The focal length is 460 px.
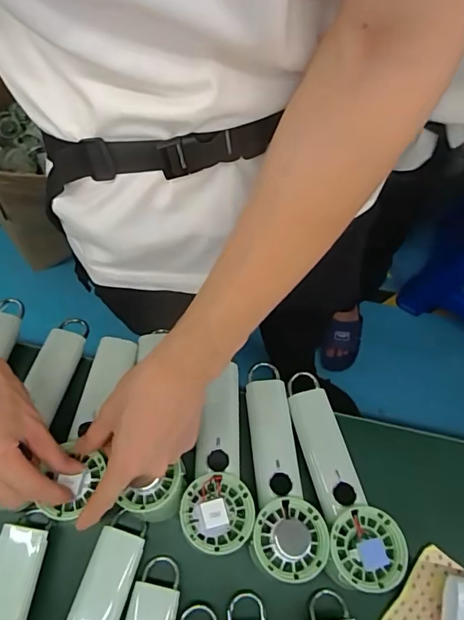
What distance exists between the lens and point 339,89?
24.9 cm

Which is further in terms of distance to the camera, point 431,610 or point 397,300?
point 397,300

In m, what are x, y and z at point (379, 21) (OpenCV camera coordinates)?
(0.071, -0.139, 0.223)

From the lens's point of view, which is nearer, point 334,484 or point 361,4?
point 361,4

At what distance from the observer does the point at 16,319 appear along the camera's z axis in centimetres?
49.2

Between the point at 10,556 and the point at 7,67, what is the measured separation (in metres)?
0.390

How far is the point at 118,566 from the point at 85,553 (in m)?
0.035

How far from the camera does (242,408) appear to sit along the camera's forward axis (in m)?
0.471

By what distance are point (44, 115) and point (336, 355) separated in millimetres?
1098

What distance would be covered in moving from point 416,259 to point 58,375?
114.1cm

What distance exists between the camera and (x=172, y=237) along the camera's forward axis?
370 mm

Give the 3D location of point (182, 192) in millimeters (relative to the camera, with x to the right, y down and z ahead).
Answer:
(-38, -89, 346)

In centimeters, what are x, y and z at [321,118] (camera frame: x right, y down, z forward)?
(5.0, -10.8, 25.8)

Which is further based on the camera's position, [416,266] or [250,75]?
[416,266]

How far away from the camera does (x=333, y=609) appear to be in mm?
426

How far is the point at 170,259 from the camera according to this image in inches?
15.30

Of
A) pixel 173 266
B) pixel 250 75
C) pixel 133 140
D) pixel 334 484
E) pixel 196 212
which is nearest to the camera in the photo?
pixel 250 75

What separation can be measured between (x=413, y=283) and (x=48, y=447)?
3.944 ft

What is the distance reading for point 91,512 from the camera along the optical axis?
0.364m

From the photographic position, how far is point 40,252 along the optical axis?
121.6 centimetres

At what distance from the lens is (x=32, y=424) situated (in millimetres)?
360

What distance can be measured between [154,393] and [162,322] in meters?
0.867

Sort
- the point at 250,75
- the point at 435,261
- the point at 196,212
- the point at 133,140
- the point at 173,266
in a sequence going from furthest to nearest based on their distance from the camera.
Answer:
the point at 435,261
the point at 173,266
the point at 196,212
the point at 133,140
the point at 250,75
